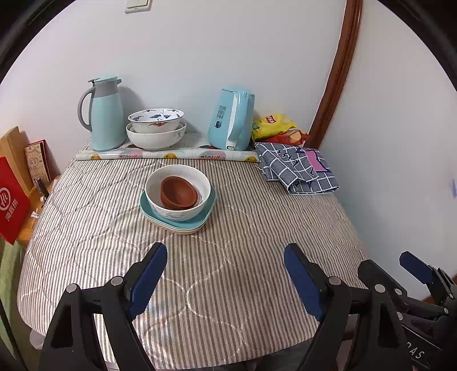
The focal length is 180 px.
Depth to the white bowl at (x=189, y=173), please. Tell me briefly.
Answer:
Maybe 35.1cm.
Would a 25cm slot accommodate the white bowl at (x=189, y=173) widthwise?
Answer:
yes
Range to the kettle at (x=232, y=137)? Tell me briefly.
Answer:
48.9cm.
